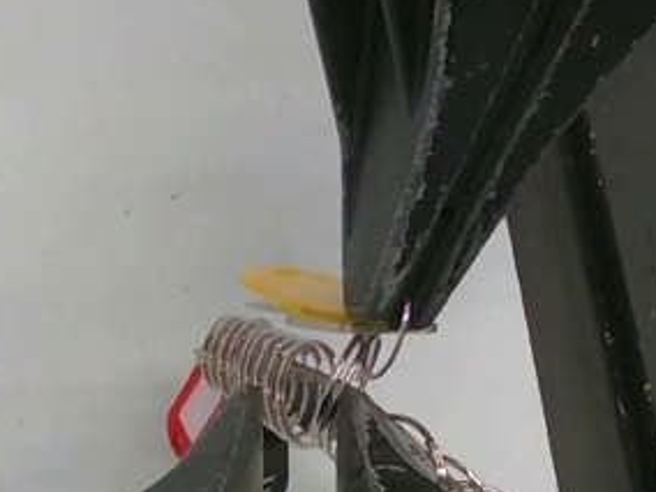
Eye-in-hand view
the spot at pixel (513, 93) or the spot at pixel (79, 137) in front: the spot at pixel (513, 93)
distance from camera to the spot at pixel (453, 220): 13.2 centimeters
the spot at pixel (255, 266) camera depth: 36.5 centimeters
